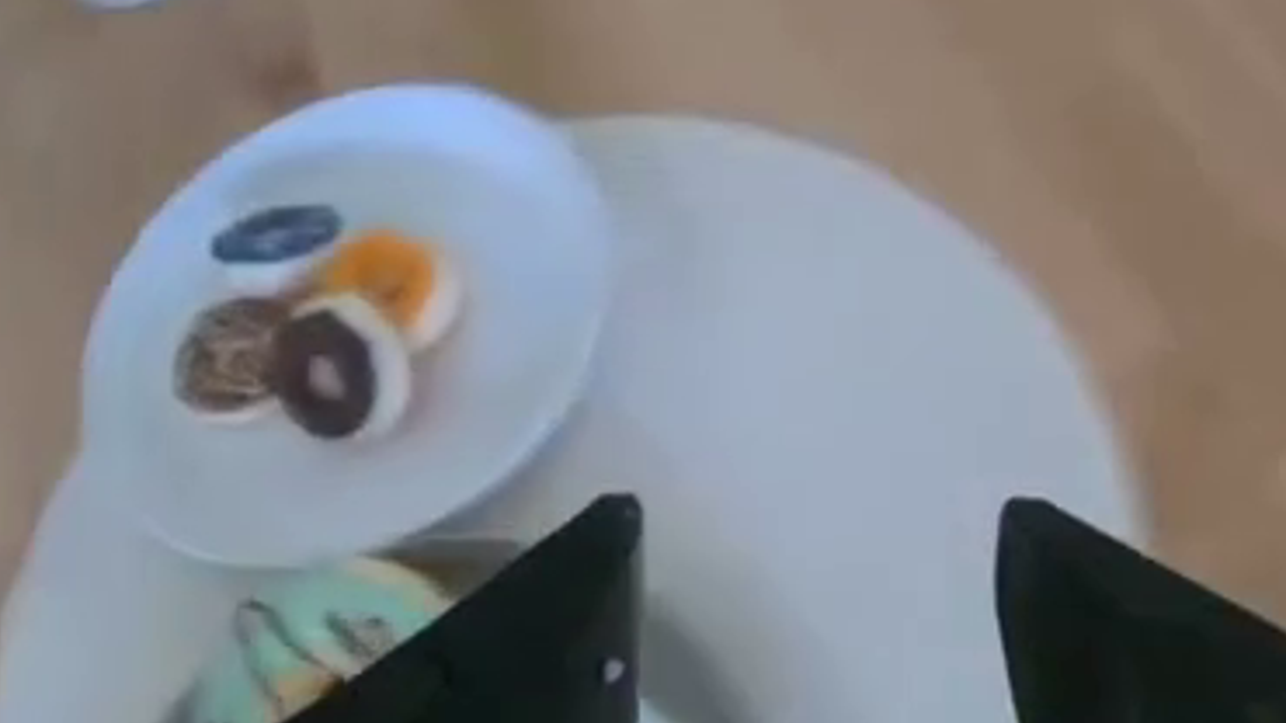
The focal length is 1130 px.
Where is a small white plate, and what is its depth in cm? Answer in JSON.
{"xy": [432, 161], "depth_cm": 44.0}
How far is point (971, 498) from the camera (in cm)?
34.3
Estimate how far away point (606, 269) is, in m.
0.394
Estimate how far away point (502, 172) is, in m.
0.429
